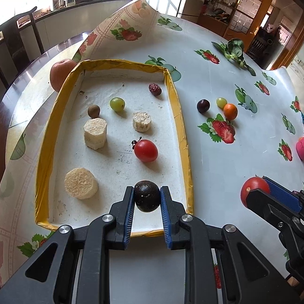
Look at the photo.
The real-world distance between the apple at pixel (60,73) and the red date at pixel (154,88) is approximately 19 centimeters.
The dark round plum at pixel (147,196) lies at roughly 11 centimeters from the camera.
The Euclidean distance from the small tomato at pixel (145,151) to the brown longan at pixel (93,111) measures 11 centimeters.
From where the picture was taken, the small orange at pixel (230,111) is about 27 centimeters away.
